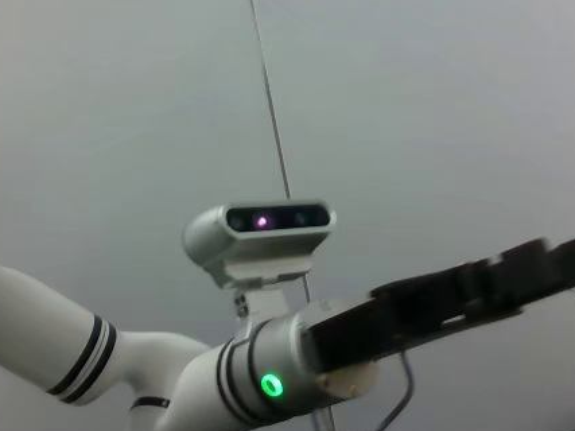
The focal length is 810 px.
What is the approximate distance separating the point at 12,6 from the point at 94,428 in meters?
0.404

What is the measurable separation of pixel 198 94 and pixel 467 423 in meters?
0.420

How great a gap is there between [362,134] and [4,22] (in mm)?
357

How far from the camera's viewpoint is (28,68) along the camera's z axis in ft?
2.485

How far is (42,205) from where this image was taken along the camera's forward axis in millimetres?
758

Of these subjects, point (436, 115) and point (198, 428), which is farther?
point (436, 115)

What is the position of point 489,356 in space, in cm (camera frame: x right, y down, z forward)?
(20.2, 14.1, 82.9)

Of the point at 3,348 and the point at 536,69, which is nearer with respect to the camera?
the point at 3,348

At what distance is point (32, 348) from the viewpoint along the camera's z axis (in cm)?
49.9

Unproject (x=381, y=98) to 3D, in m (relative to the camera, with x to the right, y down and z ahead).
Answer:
(0.094, -0.116, 0.813)

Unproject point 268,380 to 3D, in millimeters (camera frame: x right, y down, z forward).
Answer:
(-11, 92, 457)

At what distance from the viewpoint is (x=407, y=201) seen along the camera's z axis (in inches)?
32.13

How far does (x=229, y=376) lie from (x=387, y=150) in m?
0.394

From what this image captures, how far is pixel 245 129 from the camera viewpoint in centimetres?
79.0

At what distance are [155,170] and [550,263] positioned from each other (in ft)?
1.512

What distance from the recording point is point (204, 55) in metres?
0.784

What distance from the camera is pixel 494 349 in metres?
0.830

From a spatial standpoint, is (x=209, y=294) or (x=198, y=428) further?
(x=209, y=294)

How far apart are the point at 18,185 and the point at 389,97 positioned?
14.51 inches

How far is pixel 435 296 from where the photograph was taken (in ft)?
1.345

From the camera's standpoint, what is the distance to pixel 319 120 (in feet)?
2.633
